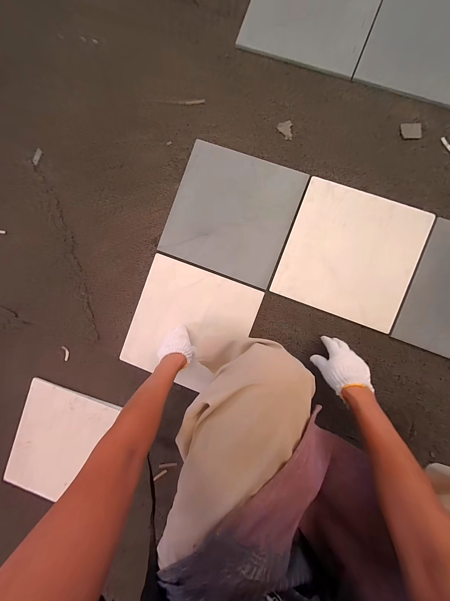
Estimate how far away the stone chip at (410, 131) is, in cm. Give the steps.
Endpoints: (399, 131), (422, 131)
True size ≈ 5.4 cm
Apparent size = 422 - 399 = 23 px
Focal length ≈ 220 px
Distance from the camera = focal length * true size / apparent size = 220 * 5.4 / 23 = 51.7 cm
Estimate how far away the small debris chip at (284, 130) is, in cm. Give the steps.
Endpoints: (287, 120), (287, 140)
True size ≈ 5.2 cm
Apparent size = 140 - 120 = 20 px
Distance from the camera = focal length * true size / apparent size = 220 * 5.2 / 20 = 57.2 cm
